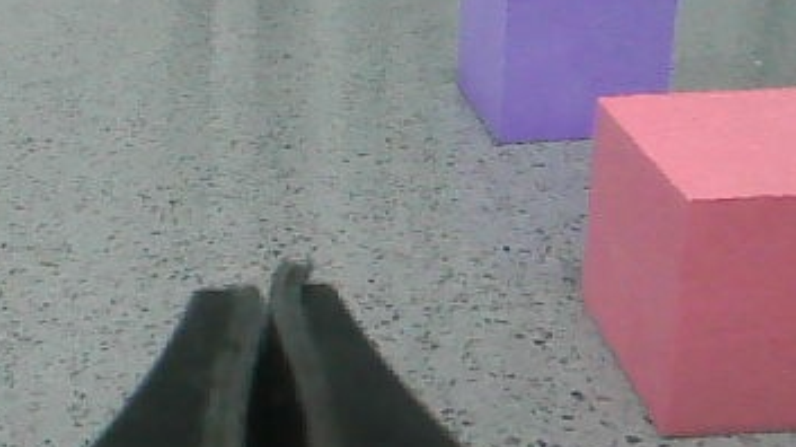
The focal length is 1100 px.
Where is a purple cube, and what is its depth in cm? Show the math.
Pixel: (569, 34)
Edges: (458, 39), (675, 39)
Span in pixels = 675 - 458 = 217 px
Real span: about 8.2 cm
Depth = focal length * real span / span in pixels = 1100 * 8.2 / 217 = 41.6 cm
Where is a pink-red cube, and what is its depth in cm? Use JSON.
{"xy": [765, 253], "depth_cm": 22.9}
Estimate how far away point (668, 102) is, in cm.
27.4
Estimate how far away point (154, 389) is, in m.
0.09
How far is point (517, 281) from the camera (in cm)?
30.7
